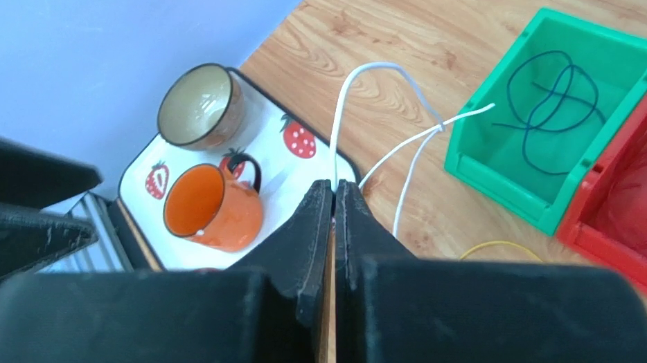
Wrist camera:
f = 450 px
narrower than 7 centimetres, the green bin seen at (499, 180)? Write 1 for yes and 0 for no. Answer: 0
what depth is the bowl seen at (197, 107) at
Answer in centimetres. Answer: Approximately 65.8 centimetres.
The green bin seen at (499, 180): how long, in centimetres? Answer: Approximately 18.4 centimetres.
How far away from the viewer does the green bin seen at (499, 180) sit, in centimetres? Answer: Approximately 41.2 centimetres.
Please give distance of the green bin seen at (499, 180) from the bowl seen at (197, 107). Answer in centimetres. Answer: Approximately 43.9 centimetres.
